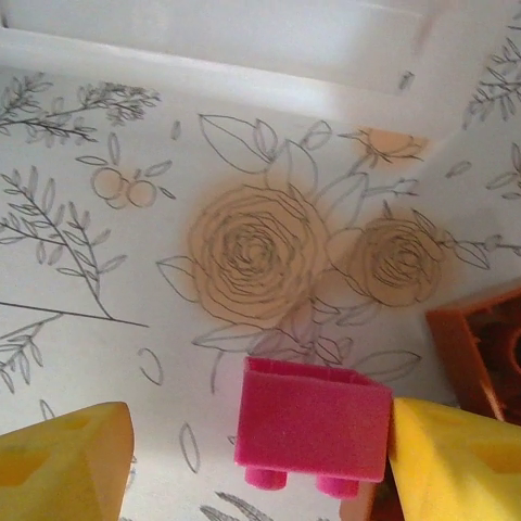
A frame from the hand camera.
**Question:** For an arm entering from the right edge of the camera's view, which of the pink lego at 315,420 or the reddish-brown lego at 518,344 is first in line?
**Answer:** the reddish-brown lego

**Question:** If only the reddish-brown lego at 518,344 can be moved, which way, right or left, should it go in the camera image to line up with the gripper?
**Answer:** left

